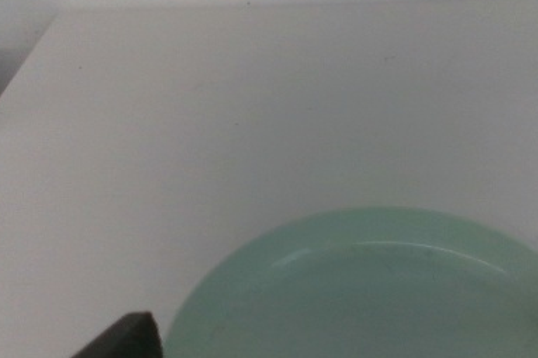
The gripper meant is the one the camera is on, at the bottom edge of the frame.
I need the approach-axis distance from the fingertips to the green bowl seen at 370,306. 6.0 inches ahead.
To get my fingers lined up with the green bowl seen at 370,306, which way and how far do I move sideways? 0.3 inches to the right or so.
